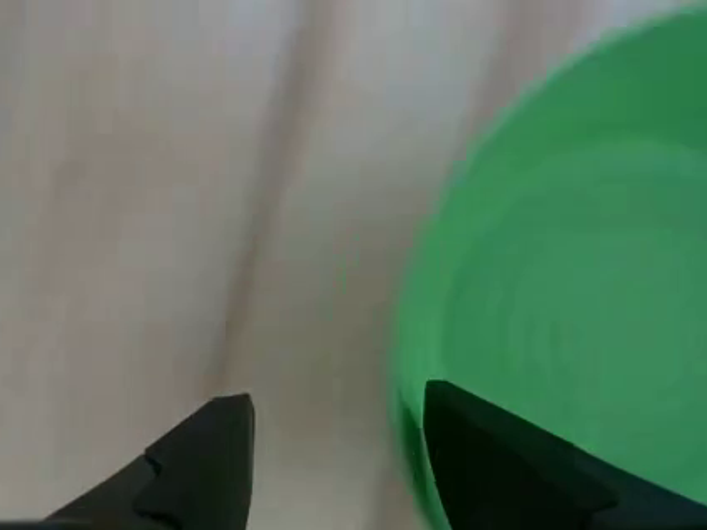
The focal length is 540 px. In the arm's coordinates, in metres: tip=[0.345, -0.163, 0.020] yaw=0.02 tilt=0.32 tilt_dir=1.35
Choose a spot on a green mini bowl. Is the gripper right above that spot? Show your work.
Green mini bowl: at (607, 295)
Going straight down, the gripper lands at: (317, 381)
Gap right in the image: about 0.068 m
Gap up in the image: about 0.021 m
Image right, in the arm's axes = (cos(yaw), sin(yaw)) = (cos(0.02), sin(0.02)) = (1.000, 0.020)
Image up, in the arm's axes = (-sin(yaw), cos(yaw)) = (-0.020, 1.000)
Move = gap right * image right + gap up * image up = 0.068 * (1.000, 0.020) + 0.021 * (-0.020, 1.000) = (0.068, 0.022) m
New position = tip + move = (0.345, -0.163) + (0.068, 0.022) = (0.413, -0.141) m
Length of the move = sqrt(0.068^2 + 0.022^2) = 0.071 m
Lined up (within 0.02 m)? 0.071 >= 0.02, so no
